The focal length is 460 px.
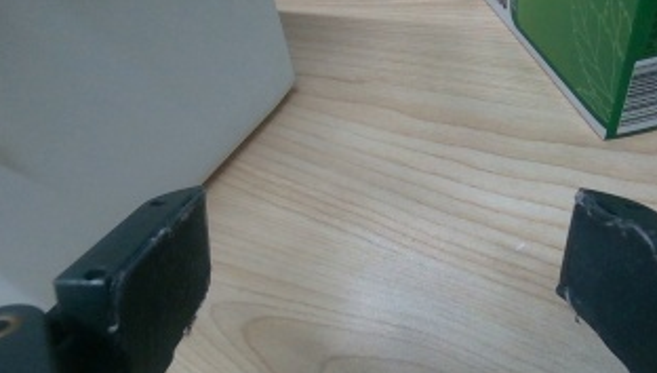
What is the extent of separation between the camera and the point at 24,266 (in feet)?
0.470

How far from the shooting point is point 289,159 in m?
0.201

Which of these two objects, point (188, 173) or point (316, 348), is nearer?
point (316, 348)

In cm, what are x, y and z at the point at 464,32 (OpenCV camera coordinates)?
(7.1, -8.1, 24.0)

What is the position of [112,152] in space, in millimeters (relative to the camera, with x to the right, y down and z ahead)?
(-73, -11, 157)

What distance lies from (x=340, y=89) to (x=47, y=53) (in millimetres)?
130

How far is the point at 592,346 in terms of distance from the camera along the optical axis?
0.395 feet

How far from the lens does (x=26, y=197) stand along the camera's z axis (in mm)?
137

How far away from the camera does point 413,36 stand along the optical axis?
24.7 cm

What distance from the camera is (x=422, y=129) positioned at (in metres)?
0.195

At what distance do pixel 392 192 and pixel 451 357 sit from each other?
0.066 metres

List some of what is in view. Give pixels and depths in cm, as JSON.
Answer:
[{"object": "box wall", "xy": [72, 76], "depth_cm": 13.9}, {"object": "carton", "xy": [611, 13], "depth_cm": 14.3}]

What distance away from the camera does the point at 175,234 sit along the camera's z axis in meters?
0.080

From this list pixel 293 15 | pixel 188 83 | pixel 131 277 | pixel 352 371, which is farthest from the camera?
pixel 293 15

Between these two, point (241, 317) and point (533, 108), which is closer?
point (241, 317)

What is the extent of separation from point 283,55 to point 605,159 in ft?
0.477

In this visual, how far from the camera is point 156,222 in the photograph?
79 millimetres

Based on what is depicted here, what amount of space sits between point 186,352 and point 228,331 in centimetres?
1.5
